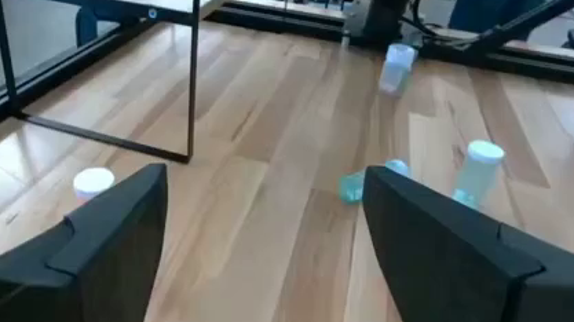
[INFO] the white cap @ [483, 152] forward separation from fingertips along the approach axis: 8.9 inches
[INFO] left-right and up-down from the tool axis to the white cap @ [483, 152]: right by 7.4 inches, then down by 3.8 inches
